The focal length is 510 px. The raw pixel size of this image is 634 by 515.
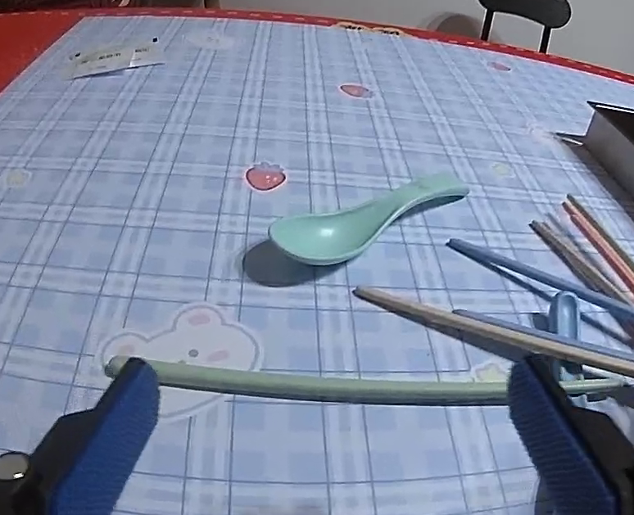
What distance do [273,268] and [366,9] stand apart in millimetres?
1197

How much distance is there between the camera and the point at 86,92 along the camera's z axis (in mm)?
369

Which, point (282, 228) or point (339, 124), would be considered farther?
point (339, 124)

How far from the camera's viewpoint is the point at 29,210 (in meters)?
0.26

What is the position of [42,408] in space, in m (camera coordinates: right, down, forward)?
(-0.110, 0.061, 0.174)

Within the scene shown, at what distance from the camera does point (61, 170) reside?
288 millimetres

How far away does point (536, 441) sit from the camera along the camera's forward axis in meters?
0.09

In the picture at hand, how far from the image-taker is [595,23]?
1.26 meters

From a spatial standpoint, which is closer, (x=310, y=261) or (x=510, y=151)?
(x=310, y=261)

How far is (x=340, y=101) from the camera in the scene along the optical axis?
39.9 cm

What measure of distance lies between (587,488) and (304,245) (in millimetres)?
181

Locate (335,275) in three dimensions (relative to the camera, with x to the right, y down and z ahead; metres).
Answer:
(0.009, 0.009, 0.251)

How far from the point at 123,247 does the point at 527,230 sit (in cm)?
23.8

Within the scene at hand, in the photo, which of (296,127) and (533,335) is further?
(296,127)

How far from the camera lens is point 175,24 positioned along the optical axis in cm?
50.7

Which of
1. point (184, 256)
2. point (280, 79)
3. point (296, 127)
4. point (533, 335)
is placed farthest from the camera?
point (280, 79)

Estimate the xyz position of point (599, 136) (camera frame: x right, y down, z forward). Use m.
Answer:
(0.245, -0.103, 0.382)

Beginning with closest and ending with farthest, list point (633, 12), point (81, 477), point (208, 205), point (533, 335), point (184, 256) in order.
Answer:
1. point (81, 477)
2. point (533, 335)
3. point (184, 256)
4. point (208, 205)
5. point (633, 12)

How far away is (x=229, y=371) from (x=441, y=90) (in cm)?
35.5

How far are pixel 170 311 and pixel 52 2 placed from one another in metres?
0.65

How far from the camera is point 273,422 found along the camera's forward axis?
188 mm

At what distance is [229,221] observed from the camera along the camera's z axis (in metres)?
0.27

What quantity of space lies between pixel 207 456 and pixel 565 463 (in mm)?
132
